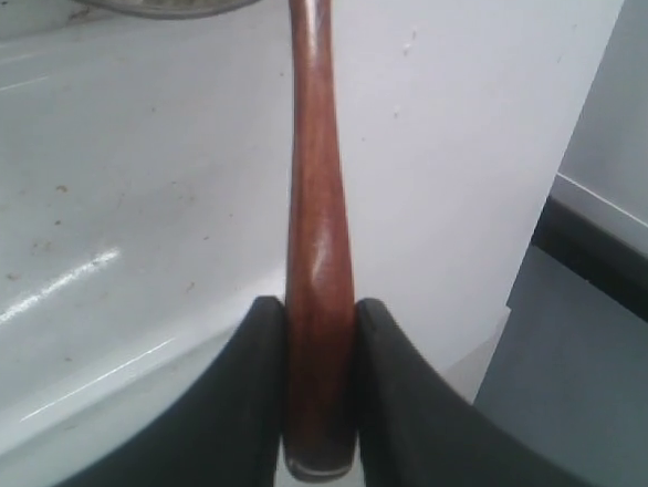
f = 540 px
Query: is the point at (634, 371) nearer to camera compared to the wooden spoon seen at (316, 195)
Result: no
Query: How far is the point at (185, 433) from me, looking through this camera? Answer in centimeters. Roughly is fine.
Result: 7 centimeters
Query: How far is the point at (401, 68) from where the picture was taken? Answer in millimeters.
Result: 313 millimeters
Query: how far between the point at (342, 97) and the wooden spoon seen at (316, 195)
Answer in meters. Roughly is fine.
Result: 0.20 meters
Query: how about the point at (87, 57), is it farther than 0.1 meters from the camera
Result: yes
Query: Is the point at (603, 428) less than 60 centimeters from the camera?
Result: no
